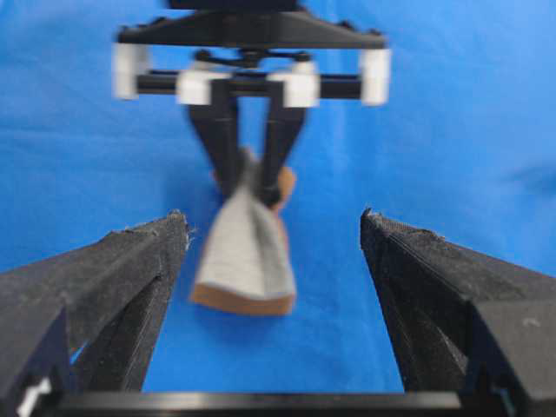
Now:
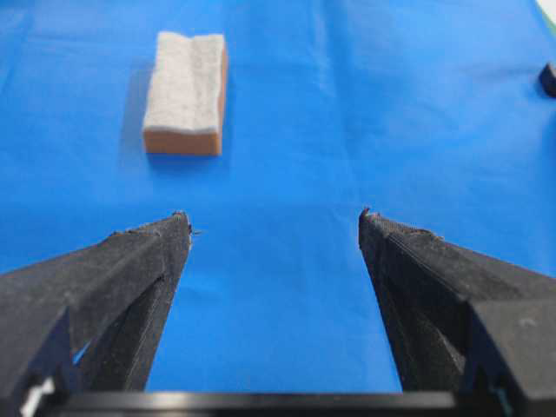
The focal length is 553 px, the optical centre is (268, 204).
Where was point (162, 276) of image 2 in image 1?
on the gripper
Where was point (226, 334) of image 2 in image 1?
out of view
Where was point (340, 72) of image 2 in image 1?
[363, 179]
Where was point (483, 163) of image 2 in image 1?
hidden
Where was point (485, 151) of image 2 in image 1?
hidden
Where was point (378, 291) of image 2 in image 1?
on the gripper
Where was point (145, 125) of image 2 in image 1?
hidden
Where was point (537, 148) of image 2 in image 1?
out of view
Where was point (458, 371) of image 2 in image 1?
on the gripper
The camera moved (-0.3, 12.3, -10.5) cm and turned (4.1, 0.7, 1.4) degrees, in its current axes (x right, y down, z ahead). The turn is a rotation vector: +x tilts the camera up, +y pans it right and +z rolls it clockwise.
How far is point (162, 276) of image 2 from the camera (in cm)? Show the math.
Match in image 1: it moves with the camera, so can't triangulate
Estimated depth ~ 14.2 cm
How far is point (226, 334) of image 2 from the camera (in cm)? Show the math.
Match in image 1: out of view, so can't triangulate
Estimated depth ~ 33.8 cm
